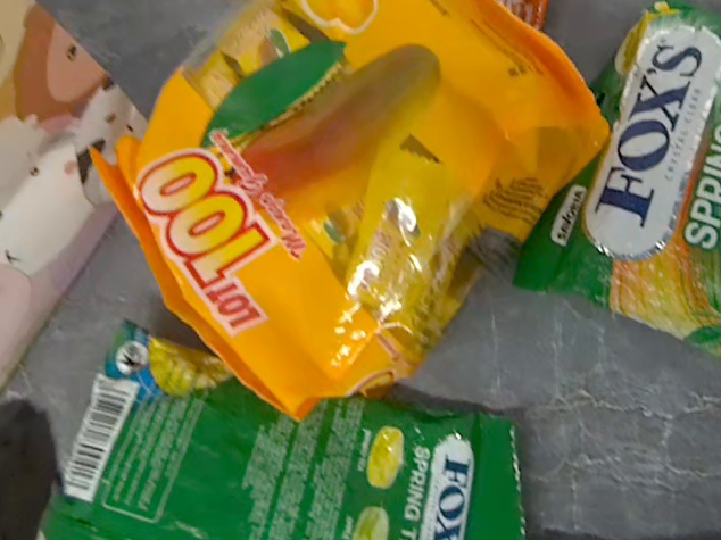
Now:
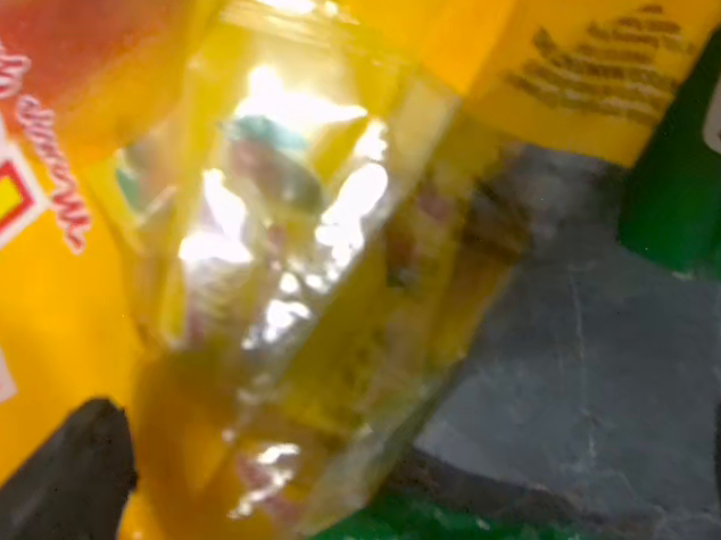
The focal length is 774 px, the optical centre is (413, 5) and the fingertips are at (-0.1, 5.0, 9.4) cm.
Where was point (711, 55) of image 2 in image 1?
[555, 201]
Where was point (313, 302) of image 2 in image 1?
[410, 284]
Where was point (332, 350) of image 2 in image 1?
[414, 305]
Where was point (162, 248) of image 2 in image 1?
[347, 259]
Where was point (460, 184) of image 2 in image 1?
[461, 240]
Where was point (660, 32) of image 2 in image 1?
[535, 188]
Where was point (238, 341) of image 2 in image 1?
[380, 299]
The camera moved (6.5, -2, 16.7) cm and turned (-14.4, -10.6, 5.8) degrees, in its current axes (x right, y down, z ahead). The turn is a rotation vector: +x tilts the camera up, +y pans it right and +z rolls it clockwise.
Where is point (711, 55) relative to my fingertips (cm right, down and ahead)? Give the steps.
Match in image 1: (555, 201)
Lens distortion: small, but non-square pixels can throw off triangulation
Depth by eye ≈ 13.3 cm
Right of the camera = (x − centre x) × depth / focal length = (711 − 413) × 13.3 / 774 = 5.1 cm
Down from the camera = (y − centre y) × depth / focal length = (55 − 5) × 13.3 / 774 = 0.9 cm
From the fingertips = (right, down, depth) − fingertips = (5.1, 0.9, 13.3) − (-0.1, 5.0, 9.4) = (5.2, -4.1, 3.9) cm
Between the fingers? no
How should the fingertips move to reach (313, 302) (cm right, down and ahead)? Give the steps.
Match in image 1: (410, 284)
Lens distortion: small
Without the rotation = (410, 284) rotated by (14.4, 10.6, -5.8) degrees = (569, 73)
Shift in x = 569 − 313 = 256 px
Pixels from centre = 569 − 413 = 156 px
Depth = (focal length × move right − pixels from centre × move ahead) / shift = (774 × 6.5 − 156 × 16.7) / 256 = (5031 − 2605.2) / 256 = 2425.8 / 256 = 9.5 cm
Right of the camera ≈ -1.2 cm
Down from the camera ≈ 3.4 cm
From the fingertips = (right, down, depth) − fingertips = (-1.2, 3.4, 9.5) − (-0.1, 5.0, 9.4) = (-1.1, -1.6, 0.1) cm
Between the fingers? maybe
